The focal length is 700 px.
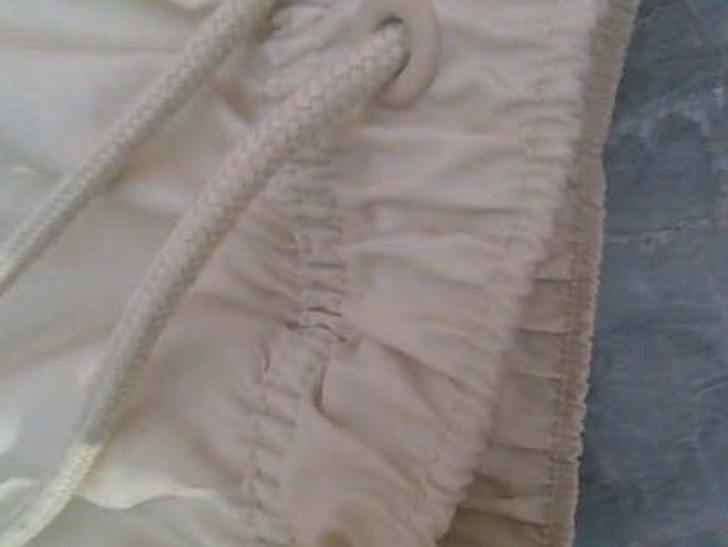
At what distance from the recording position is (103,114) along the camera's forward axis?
0.542 ft

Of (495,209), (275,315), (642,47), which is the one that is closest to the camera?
(495,209)

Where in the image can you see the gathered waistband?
[479, 299]

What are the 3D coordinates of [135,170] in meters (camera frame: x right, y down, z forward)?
(-0.051, -0.023, 0.160)

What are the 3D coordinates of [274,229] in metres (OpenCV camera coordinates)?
(-0.017, -0.008, 0.136)

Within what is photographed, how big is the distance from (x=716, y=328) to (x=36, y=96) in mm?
164

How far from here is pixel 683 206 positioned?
6.06 inches

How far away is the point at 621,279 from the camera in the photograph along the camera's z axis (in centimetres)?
15.4

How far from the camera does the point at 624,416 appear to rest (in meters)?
0.149

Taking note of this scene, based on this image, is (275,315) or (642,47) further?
(642,47)

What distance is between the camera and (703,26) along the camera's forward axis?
0.523 feet

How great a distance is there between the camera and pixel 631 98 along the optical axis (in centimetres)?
16.1

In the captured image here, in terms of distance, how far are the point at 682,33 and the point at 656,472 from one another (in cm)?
9.8

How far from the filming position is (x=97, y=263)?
161 millimetres

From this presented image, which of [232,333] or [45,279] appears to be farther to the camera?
[45,279]

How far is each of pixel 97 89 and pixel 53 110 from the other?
13 millimetres

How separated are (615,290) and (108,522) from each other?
122 mm

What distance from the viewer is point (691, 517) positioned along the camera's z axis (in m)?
0.143
